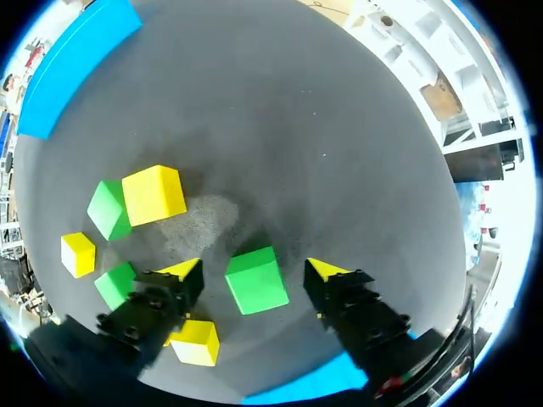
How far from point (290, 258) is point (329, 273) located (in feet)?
0.117

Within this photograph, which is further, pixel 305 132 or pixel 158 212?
pixel 305 132

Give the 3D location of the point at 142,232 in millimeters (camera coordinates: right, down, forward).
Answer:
(-89, 26, 113)

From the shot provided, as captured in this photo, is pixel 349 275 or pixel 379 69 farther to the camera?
pixel 379 69

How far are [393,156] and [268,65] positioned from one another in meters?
0.124

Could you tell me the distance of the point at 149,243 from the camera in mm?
113

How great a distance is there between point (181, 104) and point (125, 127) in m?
0.056

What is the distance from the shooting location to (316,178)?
115 millimetres

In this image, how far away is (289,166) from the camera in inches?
4.50

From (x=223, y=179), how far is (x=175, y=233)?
51mm

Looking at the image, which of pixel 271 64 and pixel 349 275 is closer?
pixel 349 275

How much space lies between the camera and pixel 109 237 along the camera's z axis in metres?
0.085

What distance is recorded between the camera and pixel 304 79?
0.113 metres

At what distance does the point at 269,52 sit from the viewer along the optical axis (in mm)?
112

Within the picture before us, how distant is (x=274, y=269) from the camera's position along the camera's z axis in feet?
0.281

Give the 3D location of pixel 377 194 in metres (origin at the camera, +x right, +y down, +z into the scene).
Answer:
(0.088, -0.003, 0.116)

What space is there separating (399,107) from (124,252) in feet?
0.909

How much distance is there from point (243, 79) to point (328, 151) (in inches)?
3.25

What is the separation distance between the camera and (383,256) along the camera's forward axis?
11.7cm

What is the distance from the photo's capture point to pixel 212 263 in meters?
0.114

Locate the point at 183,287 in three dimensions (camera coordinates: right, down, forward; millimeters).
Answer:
(-37, 43, 72)
